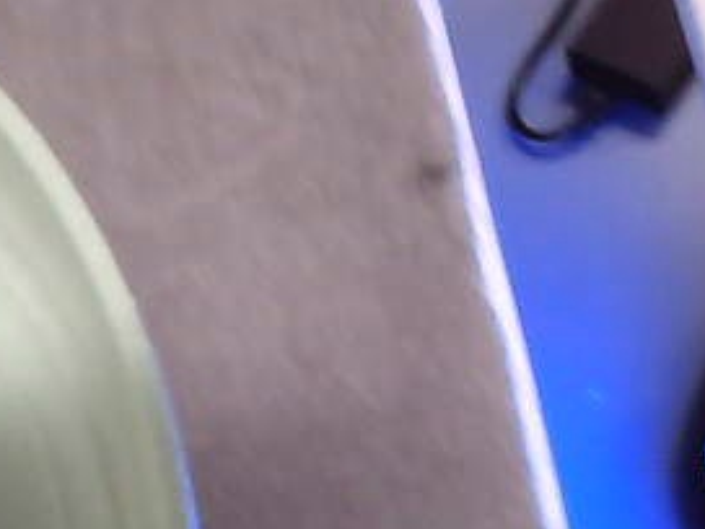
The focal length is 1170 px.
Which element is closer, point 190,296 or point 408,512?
point 408,512

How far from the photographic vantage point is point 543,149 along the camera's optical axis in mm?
1013

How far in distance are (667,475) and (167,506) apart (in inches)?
33.16

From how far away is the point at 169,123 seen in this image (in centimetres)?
29.9

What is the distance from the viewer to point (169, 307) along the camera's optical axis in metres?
0.284

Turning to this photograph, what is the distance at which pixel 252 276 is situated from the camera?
0.281 metres

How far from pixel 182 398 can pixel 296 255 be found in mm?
43

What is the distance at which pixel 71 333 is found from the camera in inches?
6.02

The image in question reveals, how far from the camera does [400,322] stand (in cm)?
26.9

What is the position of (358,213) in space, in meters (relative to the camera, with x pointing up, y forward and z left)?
(0.012, 0.279, -0.001)

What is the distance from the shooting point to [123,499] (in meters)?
0.145

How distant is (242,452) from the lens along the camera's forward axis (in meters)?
0.269

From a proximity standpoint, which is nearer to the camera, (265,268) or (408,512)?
(408,512)

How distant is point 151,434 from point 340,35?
17.3cm

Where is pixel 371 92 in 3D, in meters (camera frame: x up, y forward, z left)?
(0.041, 0.287, -0.004)

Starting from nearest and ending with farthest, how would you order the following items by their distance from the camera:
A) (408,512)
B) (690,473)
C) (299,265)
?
(408,512) → (299,265) → (690,473)

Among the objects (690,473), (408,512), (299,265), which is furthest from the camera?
(690,473)

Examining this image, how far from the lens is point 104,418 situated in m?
0.149

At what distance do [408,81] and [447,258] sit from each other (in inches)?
1.75

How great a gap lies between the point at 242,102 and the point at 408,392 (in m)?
0.085

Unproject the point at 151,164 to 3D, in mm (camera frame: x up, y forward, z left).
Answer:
(25, 297, 51)

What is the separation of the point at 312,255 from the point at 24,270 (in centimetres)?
12.8
